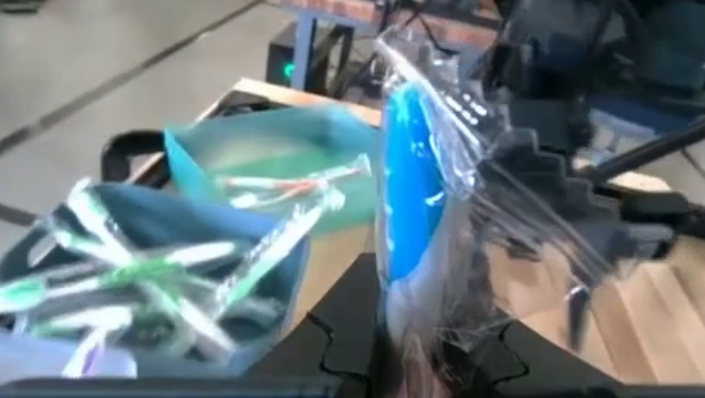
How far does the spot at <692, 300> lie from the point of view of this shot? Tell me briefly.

Along the camera's viewing axis, the spot at <692, 300> is 58.1cm out.

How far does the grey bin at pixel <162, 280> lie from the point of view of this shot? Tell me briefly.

Along the camera's viewing axis, the grey bin at pixel <162, 280> is 37.5cm out.

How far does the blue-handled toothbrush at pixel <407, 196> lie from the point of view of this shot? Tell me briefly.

Along the camera's viewing axis, the blue-handled toothbrush at pixel <407, 196> is 7.3cm out.

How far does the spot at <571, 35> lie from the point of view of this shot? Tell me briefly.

Along the camera's viewing axis, the spot at <571, 35> is 32.5cm out.

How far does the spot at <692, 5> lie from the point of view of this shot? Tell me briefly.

Along the camera's viewing axis, the spot at <692, 5> is 242.9cm out.

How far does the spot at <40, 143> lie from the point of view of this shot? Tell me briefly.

Along the camera's viewing axis, the spot at <40, 143> is 224.2cm out.

